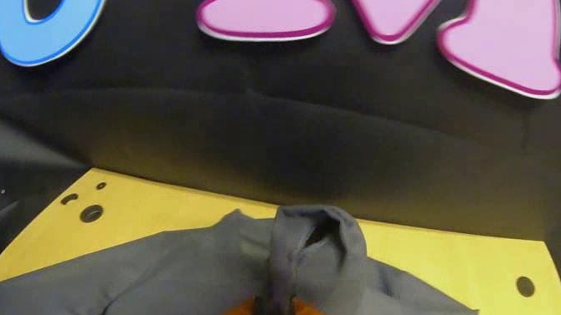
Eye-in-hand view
### How far away from the viewer does the surface at (296,194) sit, in centimetres? Round it.
43 centimeters, roughly.

### farther from camera: the surface at (122,105) than the surface at (324,108)? Reply YES or NO.
YES

### Quick one: depth of the surface at (120,27), in centimetres? Round it.
Roughly 23 centimeters from the viewpoint.

### What's the spatial distance between the surface at (296,194) and the surface at (120,27), in centimetres? Round it.
They're about 37 centimeters apart.

